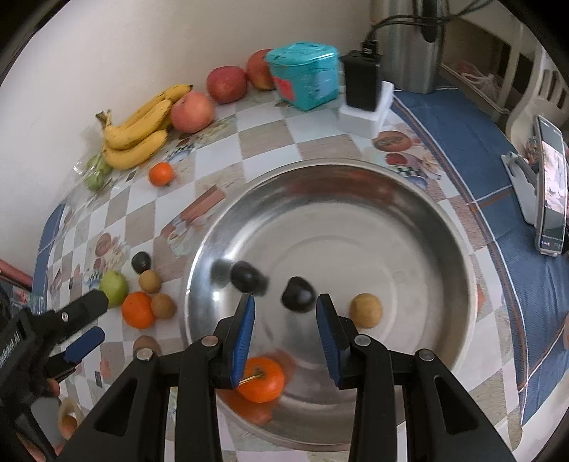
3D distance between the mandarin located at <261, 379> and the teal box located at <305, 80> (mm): 315
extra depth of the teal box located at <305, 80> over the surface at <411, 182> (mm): 59
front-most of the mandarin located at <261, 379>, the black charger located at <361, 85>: mandarin
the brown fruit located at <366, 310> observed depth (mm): 142
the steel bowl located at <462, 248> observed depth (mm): 127
